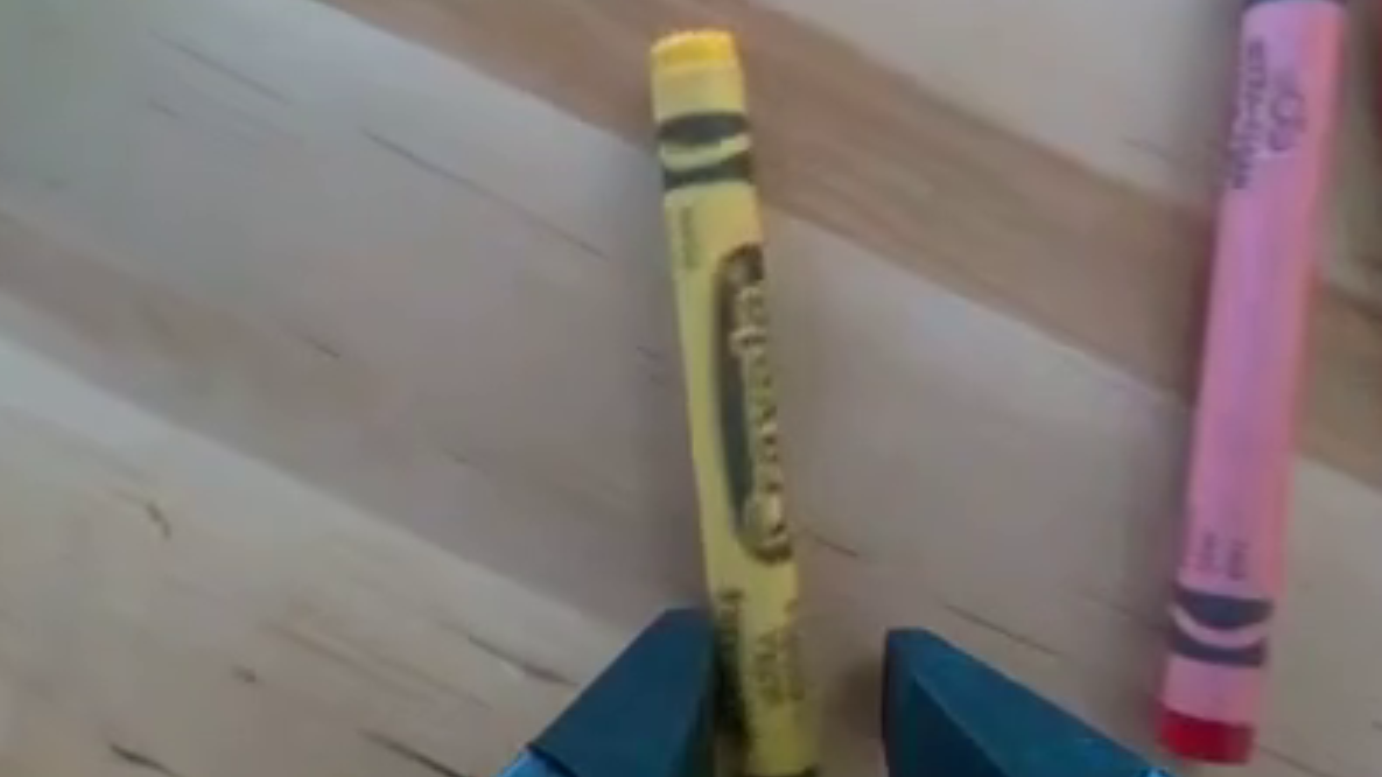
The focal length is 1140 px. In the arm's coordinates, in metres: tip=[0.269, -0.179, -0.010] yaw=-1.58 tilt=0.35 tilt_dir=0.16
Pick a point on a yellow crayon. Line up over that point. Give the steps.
Yellow crayon: at (739, 509)
Spot straight below the gripper: (824, 666)
Offset right in the picture ≈ -0.008 m
Offset up in the picture ≈ 0.015 m
Picture right, in the arm's axes = (cos(yaw), sin(yaw)) = (cos(-1.58), sin(-1.58)) = (-0.009, -1.000)
Picture up, in the arm's axes = (-sin(yaw), cos(yaw)) = (1.000, -0.009)
Move = offset right · picture right + offset up · picture up = -0.008 · (-0.009, -1.000) + 0.015 · (1.000, -0.009) = (0.015, 0.008) m
Goal = tip + move = (0.269, -0.179) + (0.015, 0.008) = (0.284, -0.171) m
Distance to move = √(0.015² + 0.008²) = 0.017 m
Lined up before the move (within 0.02 m)? 0.017 < 0.02, so yes
